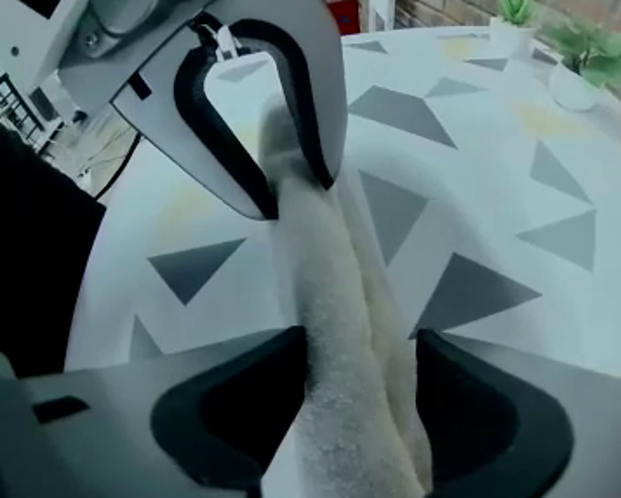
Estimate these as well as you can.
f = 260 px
Q1. For this image, determine the depth of the point at 393,323. Round it.
A1. 5 inches

Q2. depth from camera for the point at 454,42
Round it.
A2. 11 inches

Q3. Distance of the point at 164,105 from the lens? Round it.
A3. 4 inches

Q4. Which sits in front relative to the camera, the point at 320,68 or the point at 474,70?
A4. the point at 320,68

Q5. what is distance of the point at 550,275 to the camera
Round it.
A5. 5 inches

Q6. What's the camera depth reading for the point at 202,323? Round it.
A6. 6 inches

Q7. I'm wondering how far the point at 550,275 is from the point at 320,68. Round it.
A7. 7 inches

